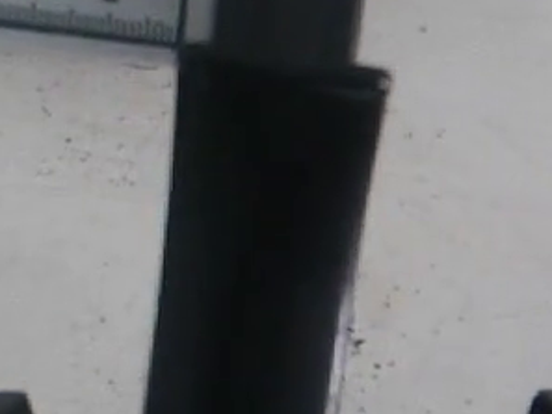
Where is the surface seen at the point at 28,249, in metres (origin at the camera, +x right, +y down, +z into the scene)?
(-0.044, 0.008, 0.164)

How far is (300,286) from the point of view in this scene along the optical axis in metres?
0.089

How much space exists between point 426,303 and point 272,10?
0.085m

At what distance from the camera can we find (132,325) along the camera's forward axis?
16.5 centimetres

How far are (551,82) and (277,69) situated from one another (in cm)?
8.3

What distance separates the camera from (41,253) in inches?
6.46

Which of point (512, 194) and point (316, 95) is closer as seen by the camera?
point (316, 95)

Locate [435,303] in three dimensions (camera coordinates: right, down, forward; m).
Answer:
(0.028, 0.017, 0.162)

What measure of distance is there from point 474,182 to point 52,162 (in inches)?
2.92

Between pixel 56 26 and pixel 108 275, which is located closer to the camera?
pixel 56 26

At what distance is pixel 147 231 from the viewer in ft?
0.534

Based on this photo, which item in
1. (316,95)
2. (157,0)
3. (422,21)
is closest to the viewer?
(316,95)

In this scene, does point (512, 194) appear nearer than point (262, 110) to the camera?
No

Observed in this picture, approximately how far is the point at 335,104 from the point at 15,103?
0.294 feet

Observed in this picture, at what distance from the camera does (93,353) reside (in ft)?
0.544

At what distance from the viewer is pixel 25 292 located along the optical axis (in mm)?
165

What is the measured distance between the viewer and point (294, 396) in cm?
9.1

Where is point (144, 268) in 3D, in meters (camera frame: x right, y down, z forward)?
(-0.024, 0.011, 0.164)

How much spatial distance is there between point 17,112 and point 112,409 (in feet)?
0.183

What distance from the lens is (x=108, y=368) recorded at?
0.166m

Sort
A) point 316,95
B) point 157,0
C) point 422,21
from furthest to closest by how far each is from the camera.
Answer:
point 422,21 → point 157,0 → point 316,95

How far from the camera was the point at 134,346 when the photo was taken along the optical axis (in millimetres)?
165

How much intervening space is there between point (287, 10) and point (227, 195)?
0.063 feet
